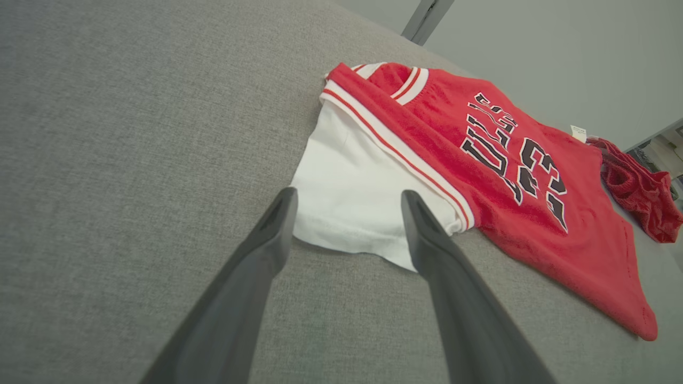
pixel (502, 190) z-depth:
23.6 cm
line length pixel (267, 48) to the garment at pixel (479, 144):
22.2 cm
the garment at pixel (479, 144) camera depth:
26.0 cm
